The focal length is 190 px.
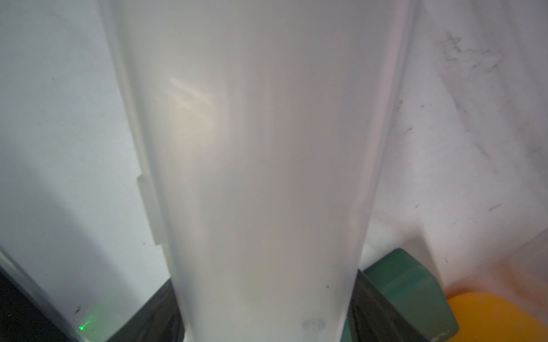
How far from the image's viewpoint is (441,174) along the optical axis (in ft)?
0.434

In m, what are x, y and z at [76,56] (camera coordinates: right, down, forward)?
(-0.088, -0.048, 0.087)

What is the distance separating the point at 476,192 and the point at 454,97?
0.235 feet

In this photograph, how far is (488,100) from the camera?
0.398 feet

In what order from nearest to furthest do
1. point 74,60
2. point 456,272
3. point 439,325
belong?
point 74,60, point 439,325, point 456,272

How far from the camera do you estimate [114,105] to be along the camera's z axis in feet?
0.311

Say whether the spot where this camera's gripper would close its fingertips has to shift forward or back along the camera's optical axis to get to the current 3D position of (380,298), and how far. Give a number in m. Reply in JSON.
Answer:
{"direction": "back", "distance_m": 0.023}

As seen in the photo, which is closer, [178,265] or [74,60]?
[74,60]

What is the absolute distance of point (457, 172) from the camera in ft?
0.438

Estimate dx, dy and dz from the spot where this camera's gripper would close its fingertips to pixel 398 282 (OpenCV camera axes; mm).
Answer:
(85, 21, 32)

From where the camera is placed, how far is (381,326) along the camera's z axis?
0.065 meters

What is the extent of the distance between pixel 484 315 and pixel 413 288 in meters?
0.079

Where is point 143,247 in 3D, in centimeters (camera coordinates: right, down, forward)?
(-7.8, 4.6, 11.9)

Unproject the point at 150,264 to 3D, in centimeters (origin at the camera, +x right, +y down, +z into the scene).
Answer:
(-7.6, 5.8, 12.3)

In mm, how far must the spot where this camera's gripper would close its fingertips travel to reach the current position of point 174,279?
43

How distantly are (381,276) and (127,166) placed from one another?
0.575ft

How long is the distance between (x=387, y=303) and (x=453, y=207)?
11.8cm

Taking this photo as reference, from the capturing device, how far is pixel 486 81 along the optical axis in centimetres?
11.8

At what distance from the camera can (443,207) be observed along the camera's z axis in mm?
141

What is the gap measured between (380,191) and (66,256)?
0.657ft

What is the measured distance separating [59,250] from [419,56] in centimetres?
23.5

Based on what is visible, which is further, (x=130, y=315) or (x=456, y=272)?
(x=456, y=272)

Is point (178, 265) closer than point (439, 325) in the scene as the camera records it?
Yes

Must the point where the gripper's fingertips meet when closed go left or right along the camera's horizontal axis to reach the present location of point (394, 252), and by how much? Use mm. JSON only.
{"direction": "right", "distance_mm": 94}

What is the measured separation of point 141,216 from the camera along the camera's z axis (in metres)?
0.113

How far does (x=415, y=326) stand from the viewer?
0.131 m

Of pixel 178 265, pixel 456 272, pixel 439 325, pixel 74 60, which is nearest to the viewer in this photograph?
pixel 74 60
